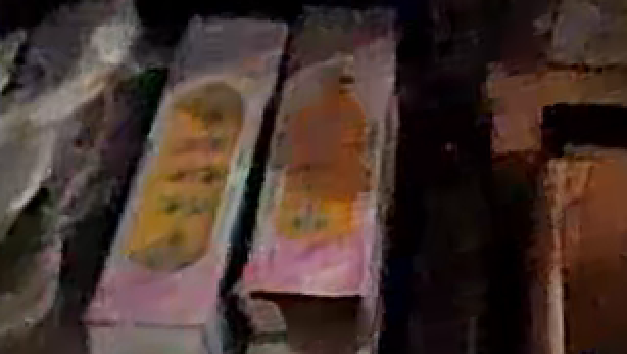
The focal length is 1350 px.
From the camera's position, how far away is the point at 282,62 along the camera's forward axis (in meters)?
0.74

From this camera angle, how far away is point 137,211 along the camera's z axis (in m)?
0.66

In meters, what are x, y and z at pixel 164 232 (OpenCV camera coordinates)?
(-0.071, 0.027, 0.651)

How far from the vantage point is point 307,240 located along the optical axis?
2.085ft

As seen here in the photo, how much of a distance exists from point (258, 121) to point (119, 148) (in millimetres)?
79

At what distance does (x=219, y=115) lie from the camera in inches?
27.71

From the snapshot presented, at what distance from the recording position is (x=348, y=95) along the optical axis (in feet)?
2.34

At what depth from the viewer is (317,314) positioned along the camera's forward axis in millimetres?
617

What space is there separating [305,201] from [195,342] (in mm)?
89

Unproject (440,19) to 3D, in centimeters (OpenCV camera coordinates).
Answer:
(7.1, -8.8, 75.7)

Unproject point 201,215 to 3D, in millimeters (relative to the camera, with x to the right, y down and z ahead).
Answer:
(-54, 19, 658)

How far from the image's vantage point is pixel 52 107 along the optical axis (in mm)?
666

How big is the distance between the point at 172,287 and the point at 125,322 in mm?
27

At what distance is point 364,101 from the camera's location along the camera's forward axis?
708 mm

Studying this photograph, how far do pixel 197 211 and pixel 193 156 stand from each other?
35 millimetres

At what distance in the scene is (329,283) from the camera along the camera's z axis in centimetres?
61.6

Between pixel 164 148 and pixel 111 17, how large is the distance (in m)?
0.07

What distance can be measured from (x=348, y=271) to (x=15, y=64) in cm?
20.0
